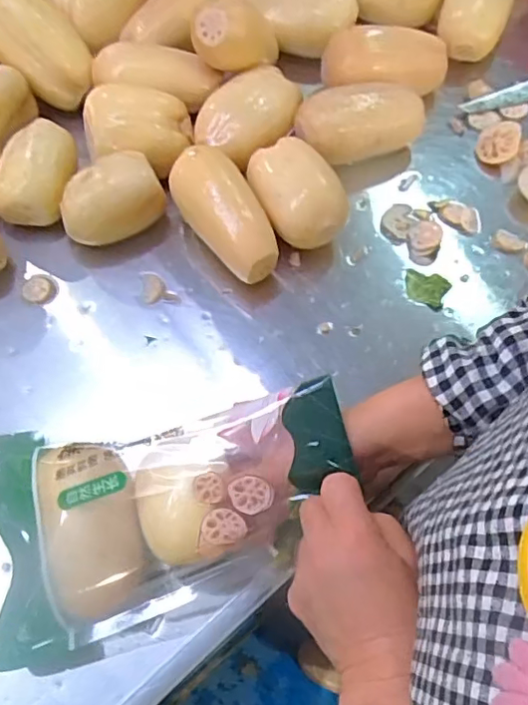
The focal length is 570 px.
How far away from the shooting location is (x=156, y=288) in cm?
58.2

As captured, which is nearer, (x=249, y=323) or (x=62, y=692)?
(x=62, y=692)

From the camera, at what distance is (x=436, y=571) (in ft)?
0.793

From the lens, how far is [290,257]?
59.1cm

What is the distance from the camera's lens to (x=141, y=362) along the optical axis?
54.5 cm

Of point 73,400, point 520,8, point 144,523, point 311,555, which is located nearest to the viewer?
point 311,555

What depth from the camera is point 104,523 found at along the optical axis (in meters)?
0.405

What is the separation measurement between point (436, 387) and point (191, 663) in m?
0.267

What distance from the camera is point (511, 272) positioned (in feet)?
1.929

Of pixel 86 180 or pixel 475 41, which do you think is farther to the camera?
pixel 475 41

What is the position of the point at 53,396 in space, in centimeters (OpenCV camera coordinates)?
(-19.4, 4.2, 52.9)

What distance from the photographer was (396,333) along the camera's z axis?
55.3 cm

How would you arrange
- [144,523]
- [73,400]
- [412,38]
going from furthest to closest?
1. [412,38]
2. [73,400]
3. [144,523]

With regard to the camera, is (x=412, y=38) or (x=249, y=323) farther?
(x=412, y=38)

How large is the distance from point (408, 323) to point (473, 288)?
0.085 m

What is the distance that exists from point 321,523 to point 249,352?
0.745ft

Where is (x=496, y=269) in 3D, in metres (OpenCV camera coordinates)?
(0.236, -0.081, 0.592)

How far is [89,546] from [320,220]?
35.8 centimetres

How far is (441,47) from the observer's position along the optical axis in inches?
27.58

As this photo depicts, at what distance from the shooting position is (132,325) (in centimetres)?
56.6

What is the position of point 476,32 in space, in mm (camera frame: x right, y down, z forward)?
(256, -380, 733)

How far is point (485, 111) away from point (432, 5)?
19.8 centimetres

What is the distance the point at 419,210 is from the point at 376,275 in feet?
0.333
